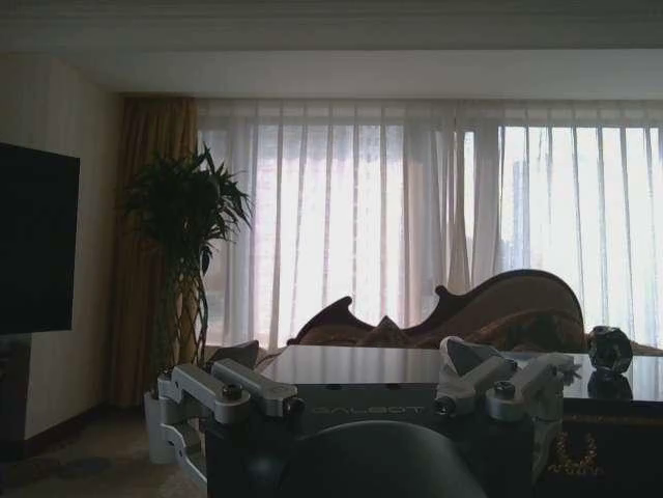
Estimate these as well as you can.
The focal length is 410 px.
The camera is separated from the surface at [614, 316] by 2.909 m.
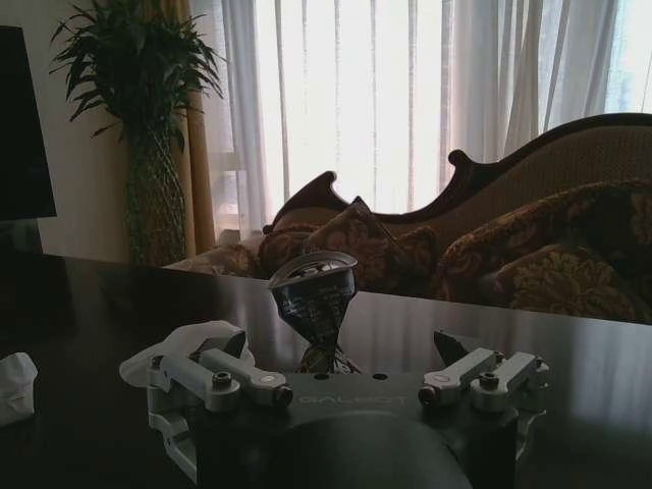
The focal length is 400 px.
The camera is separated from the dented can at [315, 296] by 0.215 m.
